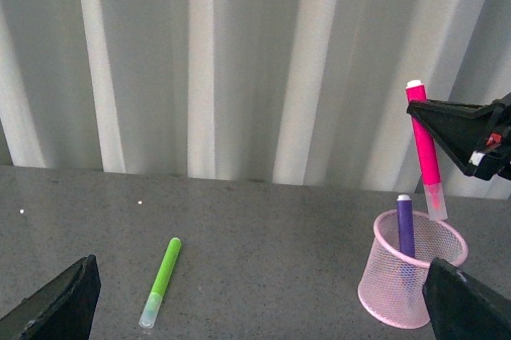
Q1. Which way is the pink pen from the fingertips, left or right, and how far in mm?
A1. right: 156 mm

Q2. What is the projected distance from the fingertips to the pink pen along the approach direction in mm?
A2. ~257 mm

